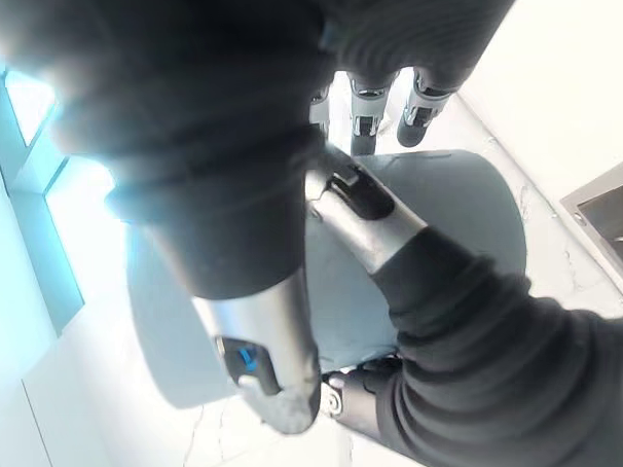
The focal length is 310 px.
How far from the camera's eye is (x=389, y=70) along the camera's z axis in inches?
3.46

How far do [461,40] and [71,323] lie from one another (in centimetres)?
146.8

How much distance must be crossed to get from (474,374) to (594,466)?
32 mm

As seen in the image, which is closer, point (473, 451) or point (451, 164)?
point (473, 451)

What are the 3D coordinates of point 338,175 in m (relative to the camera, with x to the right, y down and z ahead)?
(0.008, -0.017, 0.092)

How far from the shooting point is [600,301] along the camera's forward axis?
0.616 metres

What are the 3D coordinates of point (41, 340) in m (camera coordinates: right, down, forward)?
(-1.152, 0.459, 1.292)

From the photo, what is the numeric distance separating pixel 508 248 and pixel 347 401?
8.3cm

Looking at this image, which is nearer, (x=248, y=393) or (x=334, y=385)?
(x=248, y=393)

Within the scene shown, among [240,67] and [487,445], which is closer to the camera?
[240,67]

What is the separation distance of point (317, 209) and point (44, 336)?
1.729m

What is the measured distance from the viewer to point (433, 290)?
8.1 centimetres

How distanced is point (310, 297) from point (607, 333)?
76 millimetres

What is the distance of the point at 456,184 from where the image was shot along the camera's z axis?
0.120 m

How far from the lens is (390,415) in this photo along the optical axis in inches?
3.81

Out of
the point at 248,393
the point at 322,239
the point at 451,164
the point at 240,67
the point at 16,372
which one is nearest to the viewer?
the point at 240,67

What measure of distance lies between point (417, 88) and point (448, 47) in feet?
0.168

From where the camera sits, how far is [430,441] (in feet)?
0.275

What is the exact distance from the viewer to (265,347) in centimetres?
6.5

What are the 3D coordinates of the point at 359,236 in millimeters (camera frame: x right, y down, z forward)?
(14, 1, 90)

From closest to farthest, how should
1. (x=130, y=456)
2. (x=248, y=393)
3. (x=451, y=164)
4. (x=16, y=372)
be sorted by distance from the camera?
(x=248, y=393)
(x=451, y=164)
(x=130, y=456)
(x=16, y=372)

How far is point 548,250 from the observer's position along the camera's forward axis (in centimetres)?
66.0

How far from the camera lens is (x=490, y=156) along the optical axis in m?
0.714
